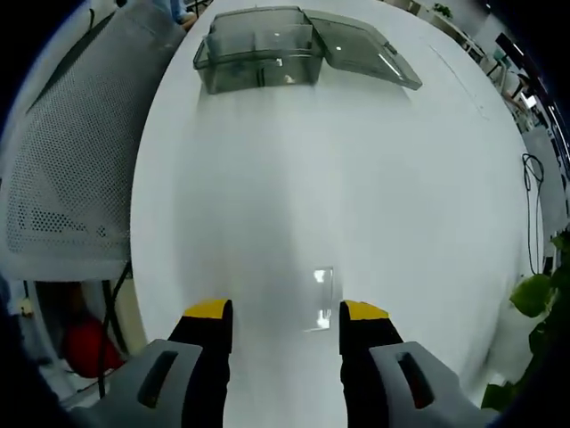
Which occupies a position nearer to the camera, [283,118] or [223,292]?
[223,292]

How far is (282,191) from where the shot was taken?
0.137m

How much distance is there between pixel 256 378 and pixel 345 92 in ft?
0.914

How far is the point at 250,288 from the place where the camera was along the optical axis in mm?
126

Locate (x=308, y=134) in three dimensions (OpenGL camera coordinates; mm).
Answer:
(19, 70, -145)

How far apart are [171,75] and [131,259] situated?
0.231 m

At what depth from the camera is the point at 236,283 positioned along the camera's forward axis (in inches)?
4.97

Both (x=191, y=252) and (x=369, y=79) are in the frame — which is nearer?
(x=191, y=252)

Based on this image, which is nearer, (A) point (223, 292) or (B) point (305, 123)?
(A) point (223, 292)

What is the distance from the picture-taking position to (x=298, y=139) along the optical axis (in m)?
0.144

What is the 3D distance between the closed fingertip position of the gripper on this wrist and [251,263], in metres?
0.041

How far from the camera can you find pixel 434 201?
0.455ft

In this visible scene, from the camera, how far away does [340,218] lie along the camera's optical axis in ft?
0.442

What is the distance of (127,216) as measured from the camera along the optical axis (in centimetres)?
13.7

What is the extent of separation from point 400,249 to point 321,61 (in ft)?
0.553

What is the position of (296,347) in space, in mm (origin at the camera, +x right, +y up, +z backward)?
(8, -98, -119)

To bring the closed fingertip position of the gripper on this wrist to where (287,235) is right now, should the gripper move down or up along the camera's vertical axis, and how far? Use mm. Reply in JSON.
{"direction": "up", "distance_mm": 50}

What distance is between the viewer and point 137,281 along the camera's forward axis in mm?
123

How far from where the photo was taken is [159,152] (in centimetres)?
14.2

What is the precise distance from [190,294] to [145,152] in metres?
0.142

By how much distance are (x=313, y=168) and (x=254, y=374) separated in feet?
0.569

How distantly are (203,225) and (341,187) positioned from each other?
0.108 m

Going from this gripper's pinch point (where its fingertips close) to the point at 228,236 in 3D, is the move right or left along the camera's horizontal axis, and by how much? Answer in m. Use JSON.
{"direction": "left", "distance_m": 0.045}

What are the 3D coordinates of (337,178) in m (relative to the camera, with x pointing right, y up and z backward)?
(0.040, 0.031, -0.139)

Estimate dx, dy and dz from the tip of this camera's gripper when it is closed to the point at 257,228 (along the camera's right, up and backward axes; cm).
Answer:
(-2.4, 5.5, -0.7)
